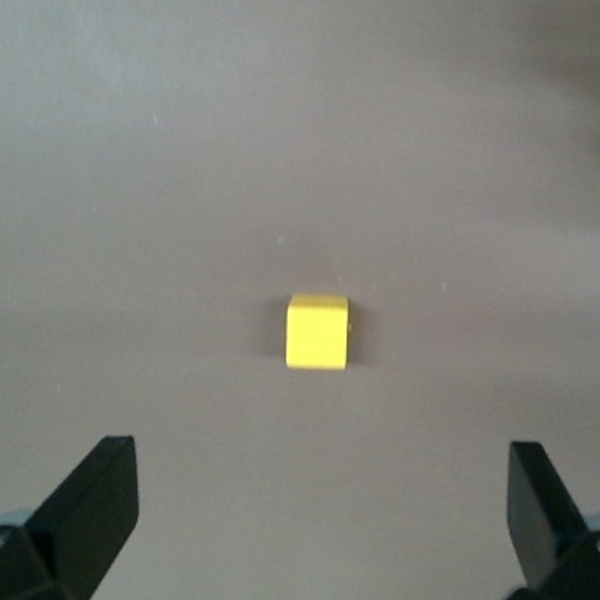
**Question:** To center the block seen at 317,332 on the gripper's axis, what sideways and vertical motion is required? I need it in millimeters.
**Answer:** 29 to the left and 69 down

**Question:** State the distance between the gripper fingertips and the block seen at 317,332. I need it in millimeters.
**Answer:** 360

